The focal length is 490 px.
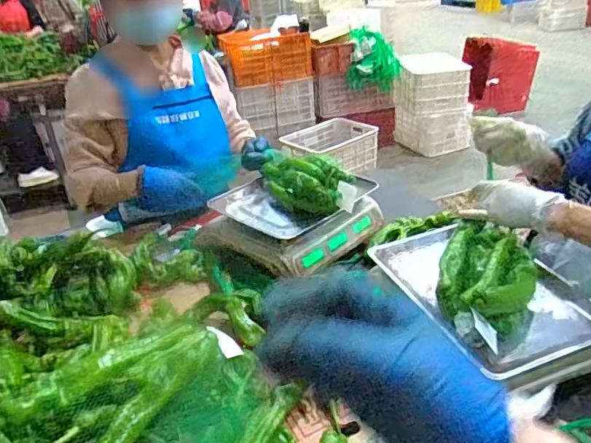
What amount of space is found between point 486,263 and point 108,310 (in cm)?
69.1

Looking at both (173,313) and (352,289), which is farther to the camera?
(173,313)

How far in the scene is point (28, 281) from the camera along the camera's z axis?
0.912m

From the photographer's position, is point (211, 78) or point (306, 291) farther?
point (211, 78)

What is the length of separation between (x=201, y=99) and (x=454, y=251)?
2.431 ft

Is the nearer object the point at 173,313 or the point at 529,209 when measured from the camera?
the point at 529,209

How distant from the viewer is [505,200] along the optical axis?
2.681 feet

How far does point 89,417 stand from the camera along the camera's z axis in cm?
59.5

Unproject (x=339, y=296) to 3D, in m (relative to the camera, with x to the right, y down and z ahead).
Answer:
(0.024, 0.041, 0.265)

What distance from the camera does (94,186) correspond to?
112.3 cm

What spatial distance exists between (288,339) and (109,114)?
103.0 centimetres

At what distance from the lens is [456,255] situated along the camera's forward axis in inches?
30.37

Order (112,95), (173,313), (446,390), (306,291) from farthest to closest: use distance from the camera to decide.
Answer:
(112,95)
(173,313)
(306,291)
(446,390)

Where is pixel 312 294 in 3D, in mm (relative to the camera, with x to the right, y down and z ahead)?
(9, 39, 263)

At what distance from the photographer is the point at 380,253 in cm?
90.7

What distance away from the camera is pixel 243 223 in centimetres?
101.4

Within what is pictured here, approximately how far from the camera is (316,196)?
3.163 feet

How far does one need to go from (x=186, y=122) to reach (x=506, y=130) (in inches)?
28.49

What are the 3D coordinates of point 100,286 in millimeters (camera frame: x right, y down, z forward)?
(-375, 126, 942)

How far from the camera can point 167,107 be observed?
117.2 cm

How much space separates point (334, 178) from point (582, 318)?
49.7 cm

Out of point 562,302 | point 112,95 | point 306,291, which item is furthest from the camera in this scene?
point 112,95

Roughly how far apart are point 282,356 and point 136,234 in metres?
1.001
